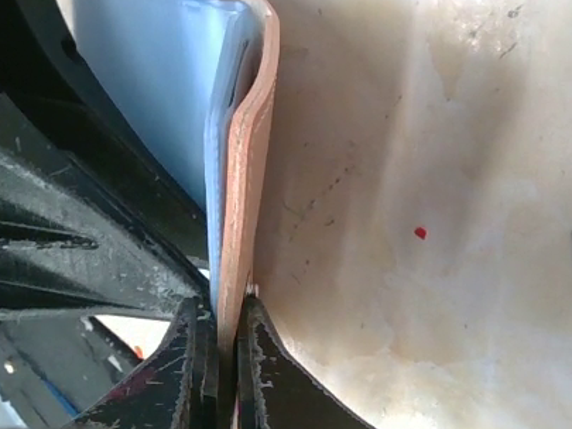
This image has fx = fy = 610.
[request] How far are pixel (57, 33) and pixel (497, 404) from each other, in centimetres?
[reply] 15.5 cm
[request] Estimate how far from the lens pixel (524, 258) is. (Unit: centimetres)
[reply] 13.0 cm
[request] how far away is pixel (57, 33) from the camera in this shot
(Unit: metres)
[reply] 0.177 m
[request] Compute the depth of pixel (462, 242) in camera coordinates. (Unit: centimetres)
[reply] 14.0 cm
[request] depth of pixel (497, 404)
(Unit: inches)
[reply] 5.5 in
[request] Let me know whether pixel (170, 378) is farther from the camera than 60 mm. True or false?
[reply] true
